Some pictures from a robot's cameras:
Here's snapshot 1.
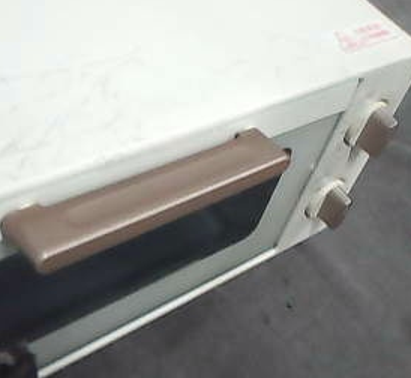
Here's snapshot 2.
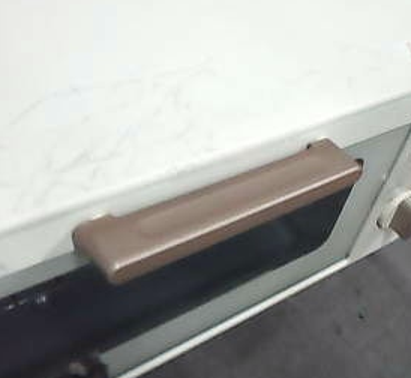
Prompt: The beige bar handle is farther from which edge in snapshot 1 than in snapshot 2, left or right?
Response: Right

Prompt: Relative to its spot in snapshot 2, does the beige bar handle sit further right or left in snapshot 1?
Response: Left

